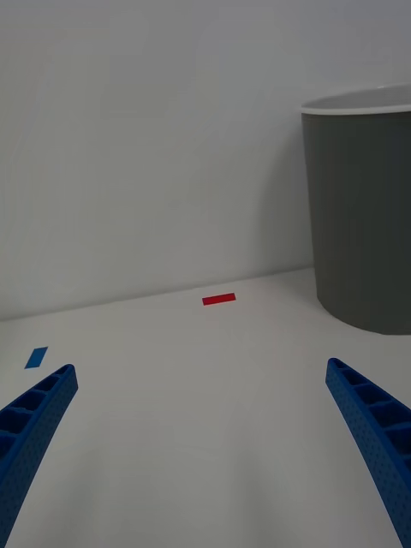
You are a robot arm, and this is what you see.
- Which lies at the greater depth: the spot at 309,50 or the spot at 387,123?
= spot at 309,50
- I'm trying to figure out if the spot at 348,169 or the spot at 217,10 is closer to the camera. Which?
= spot at 348,169
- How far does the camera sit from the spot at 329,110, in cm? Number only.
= 28
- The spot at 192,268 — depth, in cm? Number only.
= 49
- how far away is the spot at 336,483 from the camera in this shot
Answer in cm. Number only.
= 25
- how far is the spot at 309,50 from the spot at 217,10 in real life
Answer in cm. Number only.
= 11
